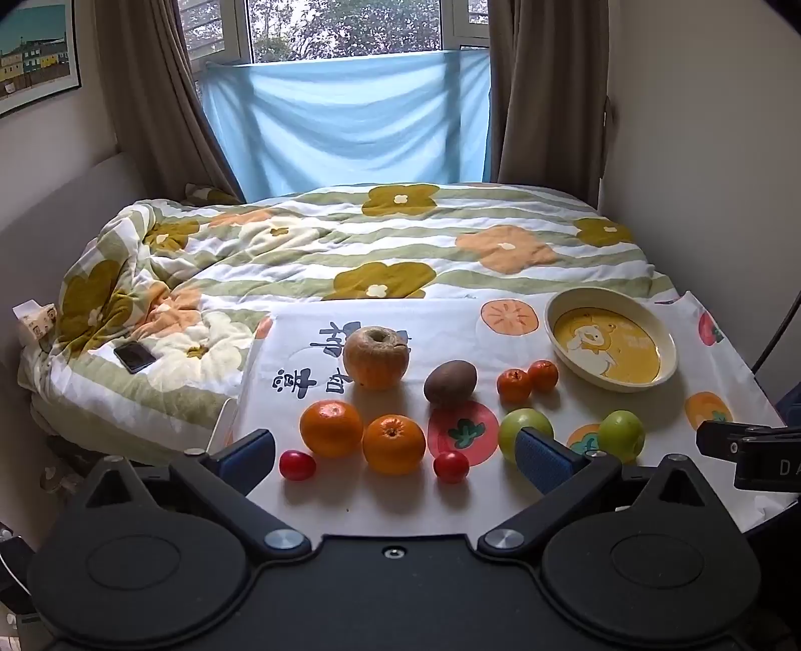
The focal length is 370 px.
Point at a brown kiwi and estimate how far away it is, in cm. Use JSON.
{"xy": [450, 383], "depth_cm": 39.0}
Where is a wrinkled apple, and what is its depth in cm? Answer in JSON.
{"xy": [376, 357], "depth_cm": 39.2}
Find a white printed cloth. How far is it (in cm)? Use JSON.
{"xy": [500, 501], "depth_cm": 32.0}
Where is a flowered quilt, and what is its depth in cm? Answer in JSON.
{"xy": [400, 240], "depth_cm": 107.3}
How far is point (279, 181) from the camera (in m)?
1.629
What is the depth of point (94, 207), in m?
1.039
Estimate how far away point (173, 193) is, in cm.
150.6
